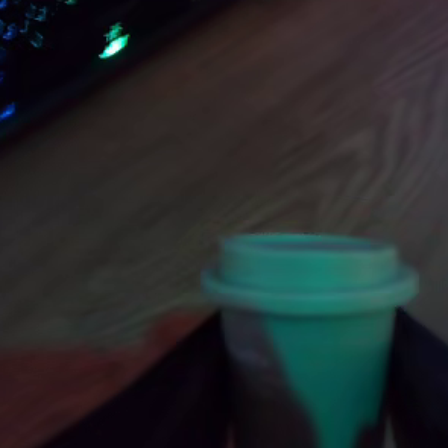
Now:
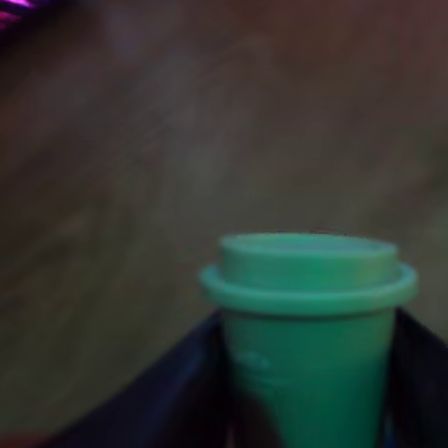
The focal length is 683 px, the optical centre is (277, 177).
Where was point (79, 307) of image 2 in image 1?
[364, 214]
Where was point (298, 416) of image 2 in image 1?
moved
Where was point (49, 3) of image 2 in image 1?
out of view
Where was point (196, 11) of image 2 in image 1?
out of view
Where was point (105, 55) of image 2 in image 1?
out of view
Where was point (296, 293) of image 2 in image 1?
moved
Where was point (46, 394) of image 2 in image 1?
hidden
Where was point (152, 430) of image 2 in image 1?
on the gripper
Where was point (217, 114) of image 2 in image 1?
out of view
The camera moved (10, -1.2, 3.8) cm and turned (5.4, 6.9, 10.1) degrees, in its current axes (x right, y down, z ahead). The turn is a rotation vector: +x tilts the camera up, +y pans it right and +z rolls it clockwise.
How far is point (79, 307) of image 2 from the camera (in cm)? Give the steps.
Match in image 1: (364, 214)
Lens distortion: small
Corrected for the turn = (364, 214) rotated by (-5.4, -6.9, -10.1) degrees = (293, 270)
Shift in x = 293 - 79 = 214 px
Pixels from centre = 293 - 277 = 16 px
Depth = (focal length * move right - pixels from centre * move ahead) / shift = (683 * 10 - 16 * 3.8) / 214 = (6830 - 60.8) / 214 = 6769.2 / 214 = 31.6 cm
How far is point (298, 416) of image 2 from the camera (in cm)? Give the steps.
Match in image 1: it moved, so can't triangulate
Depth ≈ 10.6 cm
